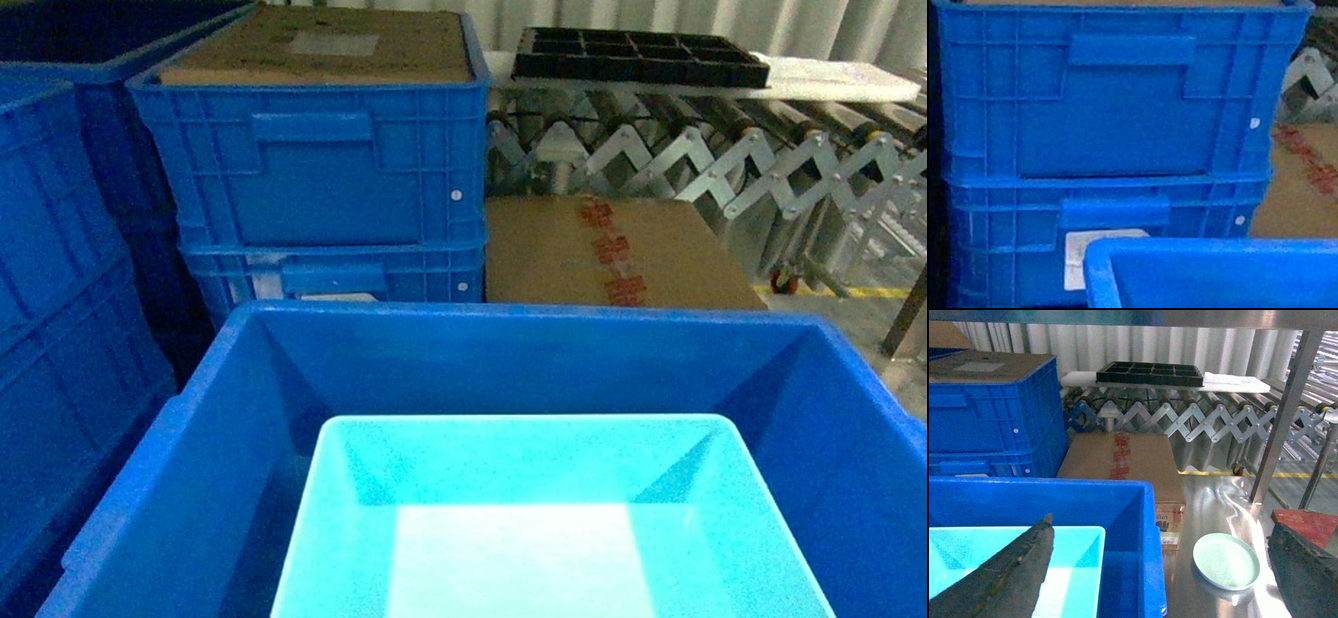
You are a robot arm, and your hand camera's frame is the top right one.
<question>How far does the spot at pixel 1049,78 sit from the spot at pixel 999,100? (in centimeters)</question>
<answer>About 4.6 centimeters</answer>
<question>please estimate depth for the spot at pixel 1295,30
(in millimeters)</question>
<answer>About 581 millimeters</answer>
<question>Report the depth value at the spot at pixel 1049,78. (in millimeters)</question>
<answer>About 537 millimeters</answer>
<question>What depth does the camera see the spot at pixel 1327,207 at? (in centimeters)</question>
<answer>About 89.3 centimeters</answer>
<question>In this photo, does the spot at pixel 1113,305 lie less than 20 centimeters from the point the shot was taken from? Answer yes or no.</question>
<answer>No</answer>
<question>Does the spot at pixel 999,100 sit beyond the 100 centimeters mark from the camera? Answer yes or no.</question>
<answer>No</answer>
